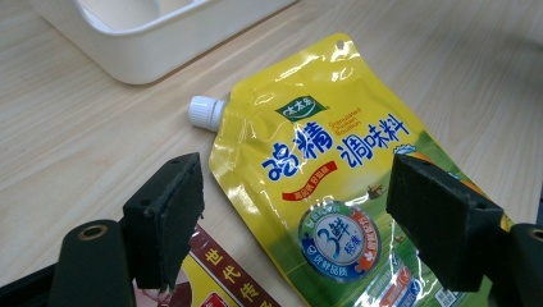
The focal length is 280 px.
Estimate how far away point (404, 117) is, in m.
0.200
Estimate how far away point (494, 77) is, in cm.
27.2
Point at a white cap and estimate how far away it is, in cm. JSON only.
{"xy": [206, 108], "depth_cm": 17.4}
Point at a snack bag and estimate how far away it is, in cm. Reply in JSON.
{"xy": [318, 124], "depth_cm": 18.0}
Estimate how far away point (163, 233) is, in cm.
6.5
